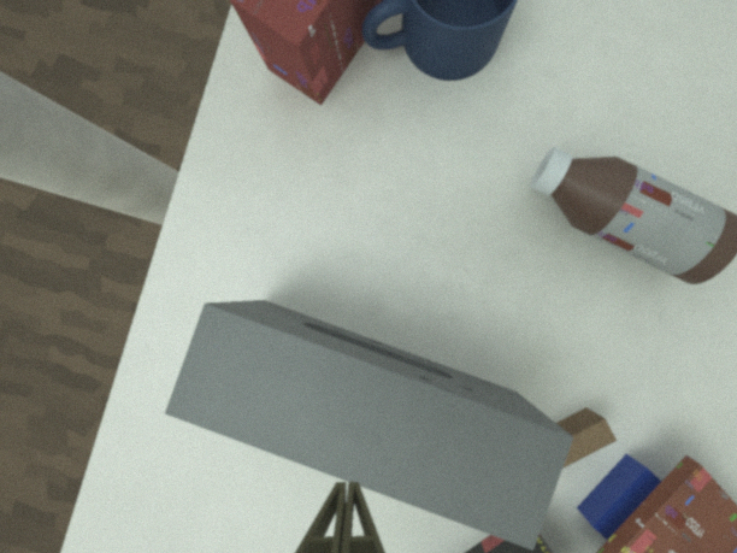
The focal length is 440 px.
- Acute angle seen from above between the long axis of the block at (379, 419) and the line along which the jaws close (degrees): 20
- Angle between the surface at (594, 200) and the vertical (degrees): 49
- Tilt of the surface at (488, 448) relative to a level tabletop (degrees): 0
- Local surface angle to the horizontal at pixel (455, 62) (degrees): 90
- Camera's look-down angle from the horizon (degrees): 86
